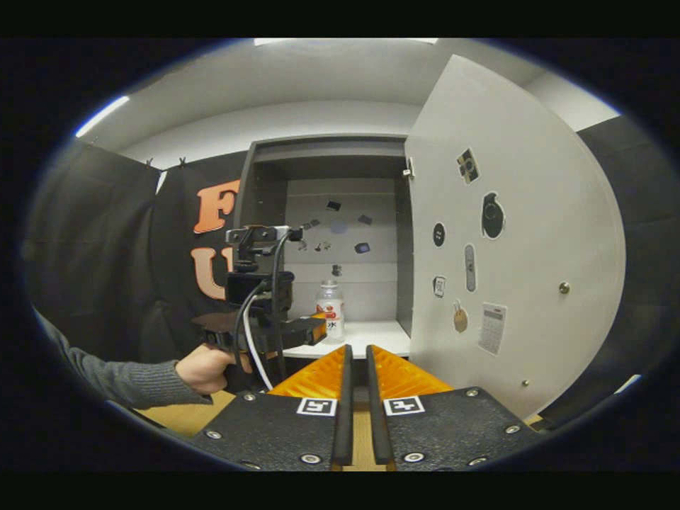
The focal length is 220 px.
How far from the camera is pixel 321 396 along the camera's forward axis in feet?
0.249

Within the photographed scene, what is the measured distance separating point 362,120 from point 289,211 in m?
0.797

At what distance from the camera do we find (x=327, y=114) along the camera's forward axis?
98.6cm

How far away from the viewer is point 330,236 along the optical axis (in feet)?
2.649

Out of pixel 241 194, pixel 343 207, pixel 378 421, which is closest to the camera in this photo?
pixel 378 421

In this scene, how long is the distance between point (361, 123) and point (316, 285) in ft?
3.365

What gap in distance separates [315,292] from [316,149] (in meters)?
0.573

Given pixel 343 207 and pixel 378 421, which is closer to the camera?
pixel 378 421

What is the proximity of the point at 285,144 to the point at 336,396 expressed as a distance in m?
0.573

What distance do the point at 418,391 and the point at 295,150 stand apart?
57.0 centimetres

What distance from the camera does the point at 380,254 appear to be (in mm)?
814

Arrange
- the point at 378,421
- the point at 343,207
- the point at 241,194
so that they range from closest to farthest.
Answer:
the point at 378,421 < the point at 241,194 < the point at 343,207

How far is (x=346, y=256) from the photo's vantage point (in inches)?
31.94

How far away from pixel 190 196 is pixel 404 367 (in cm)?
121.4

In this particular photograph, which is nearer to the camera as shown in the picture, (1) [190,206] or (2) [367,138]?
(2) [367,138]

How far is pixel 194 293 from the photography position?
904 mm

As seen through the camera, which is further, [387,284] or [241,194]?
[387,284]

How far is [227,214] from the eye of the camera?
0.896m

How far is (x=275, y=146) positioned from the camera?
1.516 ft

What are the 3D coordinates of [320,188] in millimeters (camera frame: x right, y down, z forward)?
(-79, -297, 798)

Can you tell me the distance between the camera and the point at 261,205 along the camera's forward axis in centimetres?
54.8

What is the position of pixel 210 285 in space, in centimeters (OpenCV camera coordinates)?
(-64.6, 15.1, 89.8)

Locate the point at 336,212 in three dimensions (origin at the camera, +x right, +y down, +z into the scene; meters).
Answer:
(-0.014, -0.185, 0.805)
